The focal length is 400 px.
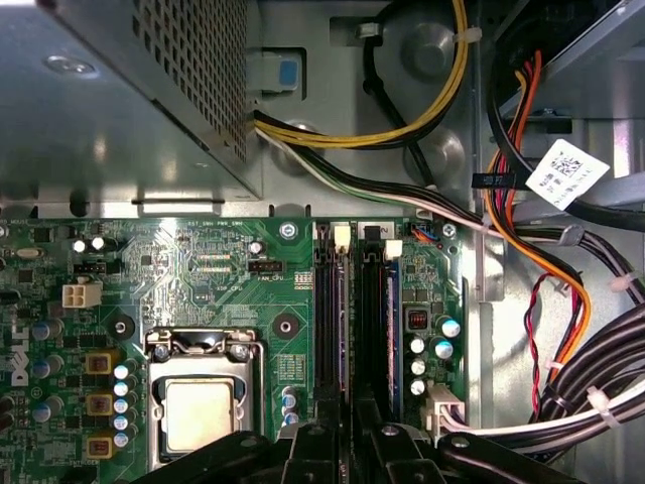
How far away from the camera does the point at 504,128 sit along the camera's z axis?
4.67 inches

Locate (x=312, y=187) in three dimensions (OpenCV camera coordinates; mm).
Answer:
(-4, -28, 192)

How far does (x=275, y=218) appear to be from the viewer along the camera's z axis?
18.1 cm

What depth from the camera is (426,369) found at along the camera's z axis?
0.565 ft

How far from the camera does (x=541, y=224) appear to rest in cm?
16.3

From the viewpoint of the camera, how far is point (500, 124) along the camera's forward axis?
0.119 metres

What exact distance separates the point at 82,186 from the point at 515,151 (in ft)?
0.491

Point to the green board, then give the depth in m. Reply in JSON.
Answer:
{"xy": [202, 273], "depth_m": 0.180}

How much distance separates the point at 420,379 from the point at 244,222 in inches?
4.06

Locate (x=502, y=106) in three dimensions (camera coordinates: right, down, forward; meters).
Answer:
(0.083, -0.064, 0.181)

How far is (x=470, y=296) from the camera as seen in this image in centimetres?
19.0

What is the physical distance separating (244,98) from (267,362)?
111mm

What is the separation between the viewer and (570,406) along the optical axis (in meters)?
0.122

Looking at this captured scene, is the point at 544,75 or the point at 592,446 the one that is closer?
the point at 544,75

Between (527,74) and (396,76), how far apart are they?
65 millimetres

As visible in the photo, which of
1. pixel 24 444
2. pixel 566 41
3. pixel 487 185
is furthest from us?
pixel 24 444

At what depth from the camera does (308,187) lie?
0.192 metres

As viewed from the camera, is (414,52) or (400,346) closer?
(400,346)

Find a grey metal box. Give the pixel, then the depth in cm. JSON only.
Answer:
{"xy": [121, 110], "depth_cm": 7.0}
